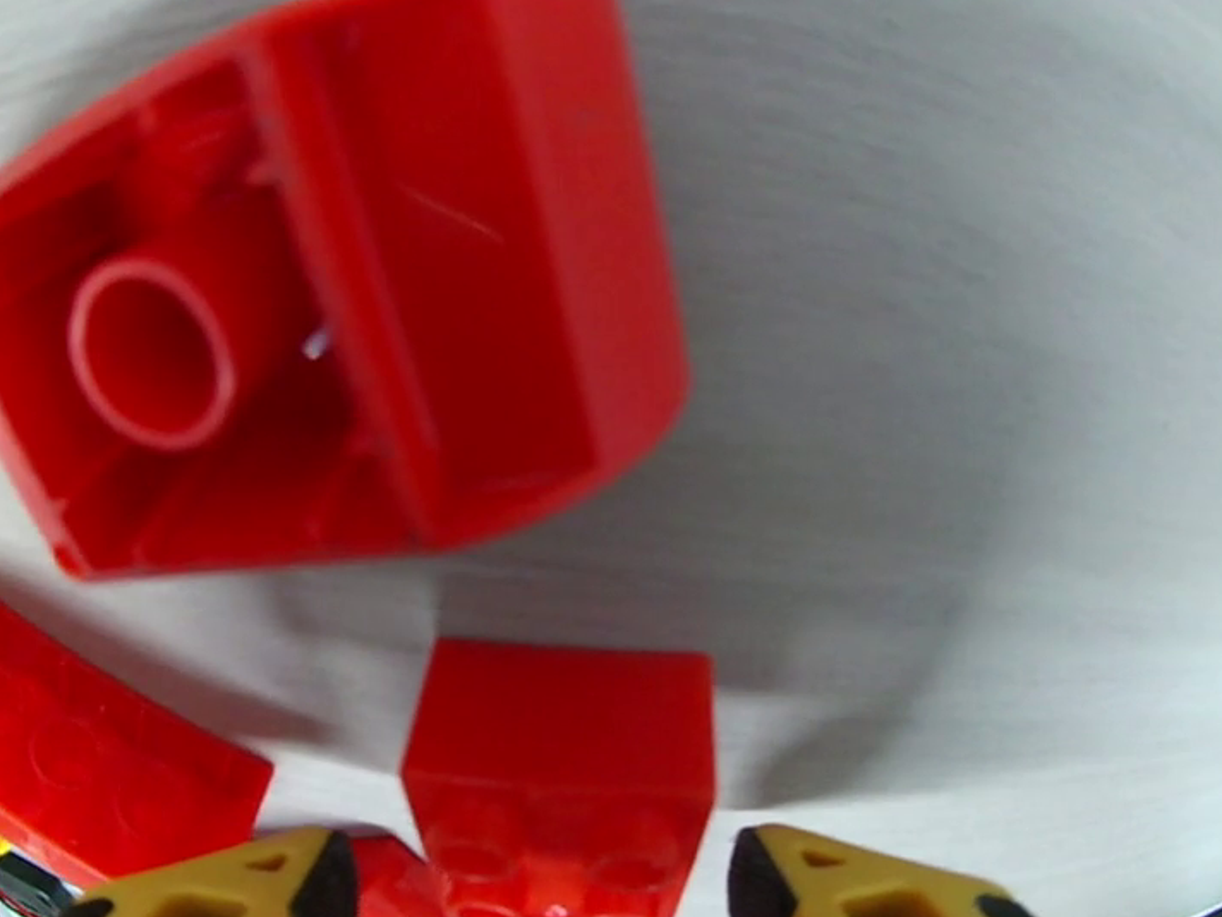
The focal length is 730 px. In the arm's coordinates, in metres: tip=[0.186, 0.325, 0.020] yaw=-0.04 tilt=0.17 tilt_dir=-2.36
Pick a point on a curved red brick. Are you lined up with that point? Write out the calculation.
Curved red brick: at (62, 753)
Going straight down, the gripper lands at: (570, 868)
Error right in the picture ≈ -0.074 m
Error up in the picture ≈ 0.016 m
Picture right, in the arm's axes = (cos(yaw), sin(yaw)) = (cos(-0.04), sin(-0.04)) = (0.999, -0.040)
Picture up, in the arm's axes = (-sin(yaw), cos(yaw)) = (0.040, 0.999)
Move = error right × picture right + error up × picture up = -0.074 × (0.999, -0.040) + 0.016 × (0.040, 0.999) = (-0.073, 0.019) m
Target = tip + move = (0.186, 0.325) + (-0.073, 0.019) = (0.113, 0.344) m
Length of the move = √((-0.073)² + 0.019²) = 0.075 m
Lined up (within 0.02 m)? 0.075 ≥ 0.02, so no
